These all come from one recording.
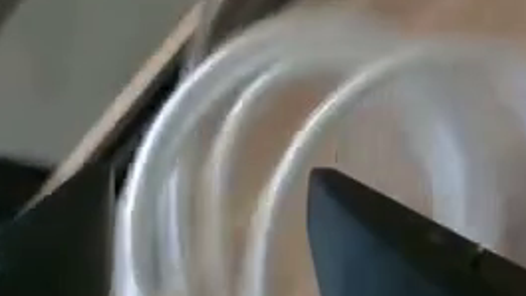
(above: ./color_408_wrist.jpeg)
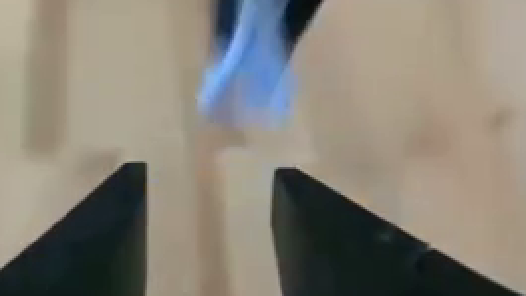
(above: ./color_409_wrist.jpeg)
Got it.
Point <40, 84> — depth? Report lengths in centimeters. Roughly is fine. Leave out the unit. 30
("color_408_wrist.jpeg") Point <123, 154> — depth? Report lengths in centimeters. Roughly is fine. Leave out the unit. 33
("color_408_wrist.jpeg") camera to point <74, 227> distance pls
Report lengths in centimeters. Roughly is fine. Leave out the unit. 8
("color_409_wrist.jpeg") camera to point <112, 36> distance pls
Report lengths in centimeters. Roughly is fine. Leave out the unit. 32
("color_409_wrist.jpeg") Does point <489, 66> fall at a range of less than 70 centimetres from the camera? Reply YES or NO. YES.
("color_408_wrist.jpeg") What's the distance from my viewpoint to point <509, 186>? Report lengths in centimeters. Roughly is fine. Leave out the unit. 25
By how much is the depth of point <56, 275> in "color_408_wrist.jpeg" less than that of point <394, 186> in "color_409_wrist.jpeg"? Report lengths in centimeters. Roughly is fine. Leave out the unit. 23
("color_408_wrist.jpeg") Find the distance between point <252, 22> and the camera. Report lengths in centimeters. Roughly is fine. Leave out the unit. 31
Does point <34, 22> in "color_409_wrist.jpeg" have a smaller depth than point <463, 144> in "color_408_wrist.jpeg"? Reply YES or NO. NO.
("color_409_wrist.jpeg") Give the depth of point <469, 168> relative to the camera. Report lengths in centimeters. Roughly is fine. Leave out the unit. 31
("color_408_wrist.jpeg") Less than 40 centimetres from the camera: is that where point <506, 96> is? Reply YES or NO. YES.
